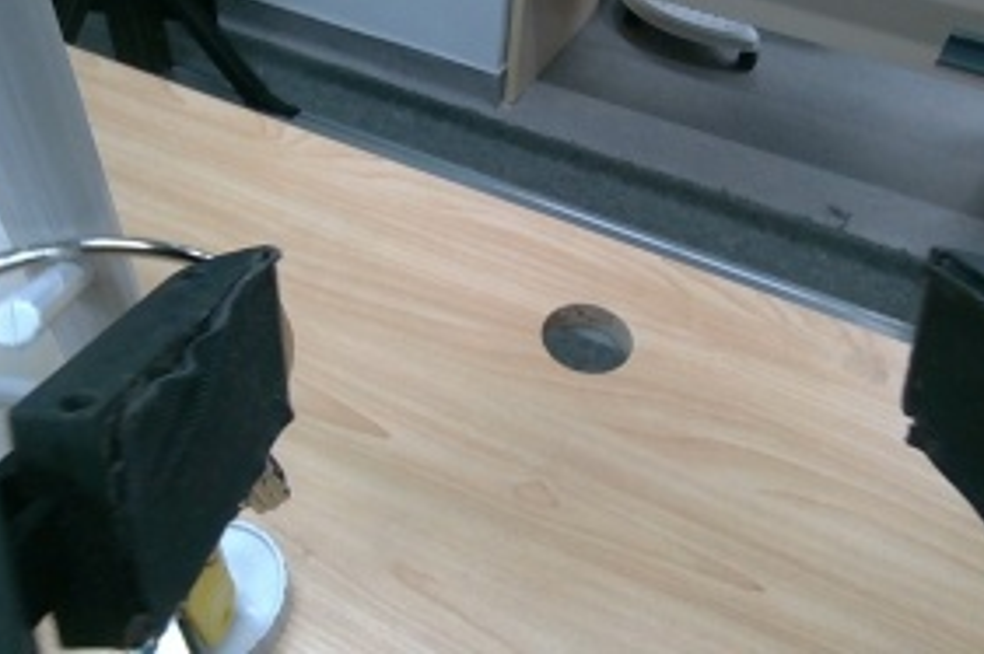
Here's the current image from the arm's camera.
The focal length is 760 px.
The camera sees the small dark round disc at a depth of 410 mm.
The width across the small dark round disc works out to 48 mm.
